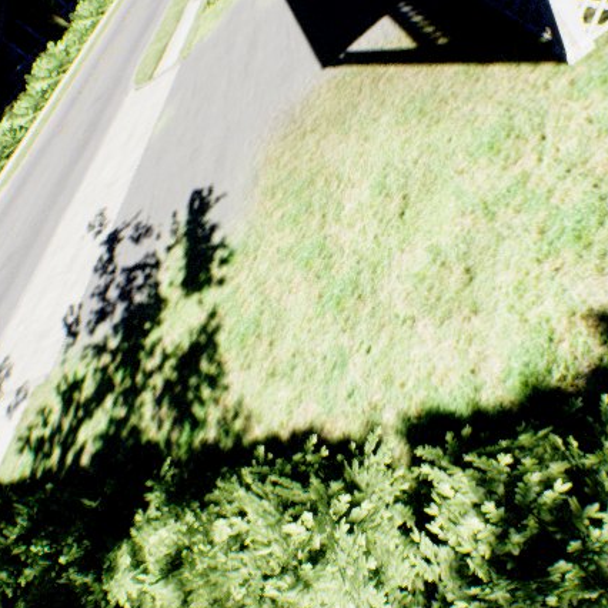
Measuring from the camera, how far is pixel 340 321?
4.98 meters

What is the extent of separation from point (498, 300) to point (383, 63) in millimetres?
4664

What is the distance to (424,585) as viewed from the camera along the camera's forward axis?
3.41m

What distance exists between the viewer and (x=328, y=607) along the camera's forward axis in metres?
3.29

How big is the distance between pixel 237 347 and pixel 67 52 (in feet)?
105

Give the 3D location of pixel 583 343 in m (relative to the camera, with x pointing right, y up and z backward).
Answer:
(2.09, -0.29, -3.24)

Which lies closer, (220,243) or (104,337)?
(220,243)

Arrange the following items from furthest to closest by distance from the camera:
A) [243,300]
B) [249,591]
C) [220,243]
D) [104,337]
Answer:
[104,337] > [220,243] > [243,300] > [249,591]

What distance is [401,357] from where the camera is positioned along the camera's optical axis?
427 centimetres

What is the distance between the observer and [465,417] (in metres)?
3.65

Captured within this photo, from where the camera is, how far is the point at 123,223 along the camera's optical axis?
10582mm

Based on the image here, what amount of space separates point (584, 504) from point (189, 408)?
4639 millimetres

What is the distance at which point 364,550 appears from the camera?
10.8 feet

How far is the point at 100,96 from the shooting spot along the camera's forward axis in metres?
19.3

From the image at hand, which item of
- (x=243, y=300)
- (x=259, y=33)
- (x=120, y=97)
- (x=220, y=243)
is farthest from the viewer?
(x=120, y=97)

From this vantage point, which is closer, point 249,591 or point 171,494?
point 249,591

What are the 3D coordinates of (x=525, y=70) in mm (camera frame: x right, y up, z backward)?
(2520, 2652, -4647)

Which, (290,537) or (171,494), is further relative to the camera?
(171,494)

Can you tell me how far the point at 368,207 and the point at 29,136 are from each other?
87.0 ft

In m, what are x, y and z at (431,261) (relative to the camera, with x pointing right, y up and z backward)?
(1.30, 0.44, -4.48)

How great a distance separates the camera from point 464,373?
3.79 m

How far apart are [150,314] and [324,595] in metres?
5.49

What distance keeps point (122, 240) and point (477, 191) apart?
26.3 feet
